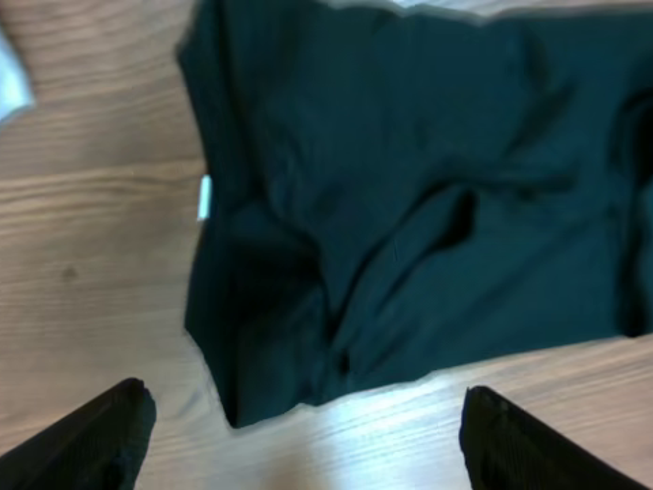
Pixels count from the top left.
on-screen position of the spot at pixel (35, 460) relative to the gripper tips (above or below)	below
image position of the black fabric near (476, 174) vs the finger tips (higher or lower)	higher
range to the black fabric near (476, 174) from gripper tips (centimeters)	20.4
